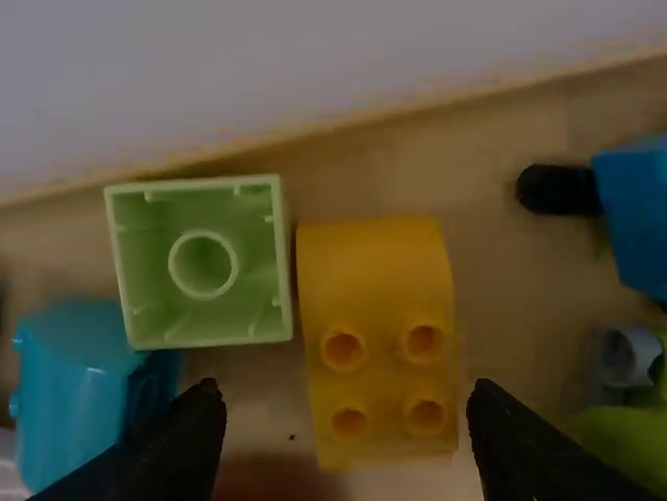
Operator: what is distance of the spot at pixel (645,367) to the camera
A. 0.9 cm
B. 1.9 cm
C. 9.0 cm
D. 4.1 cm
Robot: C. 9.0 cm
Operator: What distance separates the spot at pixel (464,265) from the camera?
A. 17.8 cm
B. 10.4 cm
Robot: B. 10.4 cm
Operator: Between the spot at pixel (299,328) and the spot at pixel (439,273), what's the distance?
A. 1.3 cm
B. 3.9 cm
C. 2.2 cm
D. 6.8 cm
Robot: B. 3.9 cm
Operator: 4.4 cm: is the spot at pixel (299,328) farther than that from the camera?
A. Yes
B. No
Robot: A. Yes
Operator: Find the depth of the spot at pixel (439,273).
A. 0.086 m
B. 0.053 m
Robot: A. 0.086 m
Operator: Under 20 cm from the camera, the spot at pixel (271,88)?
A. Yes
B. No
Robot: A. Yes
